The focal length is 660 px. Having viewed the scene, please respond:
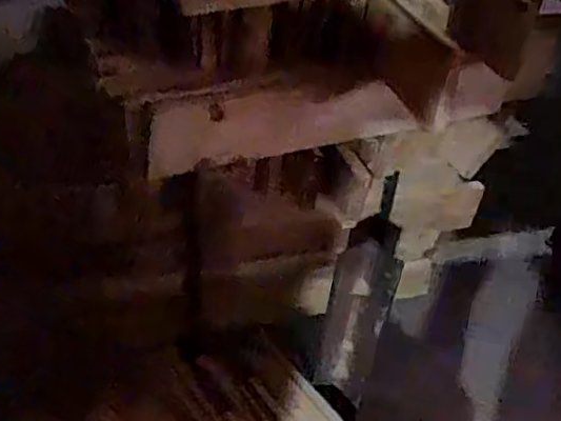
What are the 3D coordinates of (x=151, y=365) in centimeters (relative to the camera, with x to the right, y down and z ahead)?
(-16.7, 20.0, 84.2)

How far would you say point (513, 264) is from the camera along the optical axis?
1.23 metres

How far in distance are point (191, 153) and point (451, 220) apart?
18.43 inches

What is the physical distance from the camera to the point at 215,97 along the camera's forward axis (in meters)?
0.64

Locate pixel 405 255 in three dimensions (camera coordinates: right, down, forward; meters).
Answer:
(0.195, 0.070, 1.025)

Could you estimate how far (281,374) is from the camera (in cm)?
86.4

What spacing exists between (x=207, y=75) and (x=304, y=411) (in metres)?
0.43

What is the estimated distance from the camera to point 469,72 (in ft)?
2.33

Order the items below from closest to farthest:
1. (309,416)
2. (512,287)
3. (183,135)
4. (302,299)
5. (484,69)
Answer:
1. (183,135)
2. (484,69)
3. (309,416)
4. (302,299)
5. (512,287)

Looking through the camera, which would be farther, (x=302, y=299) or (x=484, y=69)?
(x=302, y=299)

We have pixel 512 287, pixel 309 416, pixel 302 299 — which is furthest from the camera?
pixel 512 287

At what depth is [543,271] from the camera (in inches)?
48.53

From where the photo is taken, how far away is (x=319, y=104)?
2.275 feet

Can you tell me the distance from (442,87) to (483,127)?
0.11 metres

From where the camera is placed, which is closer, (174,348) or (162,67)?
(162,67)

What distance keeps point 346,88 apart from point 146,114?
0.21 metres

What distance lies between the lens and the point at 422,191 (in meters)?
0.90

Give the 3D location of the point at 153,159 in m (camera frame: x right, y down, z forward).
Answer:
(-0.130, -0.052, 0.669)

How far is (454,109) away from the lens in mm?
759

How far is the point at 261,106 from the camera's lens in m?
0.67

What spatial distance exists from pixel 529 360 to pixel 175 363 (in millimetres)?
824

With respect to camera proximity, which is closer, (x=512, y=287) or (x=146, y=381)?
(x=146, y=381)

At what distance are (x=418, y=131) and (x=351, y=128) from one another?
0.09m
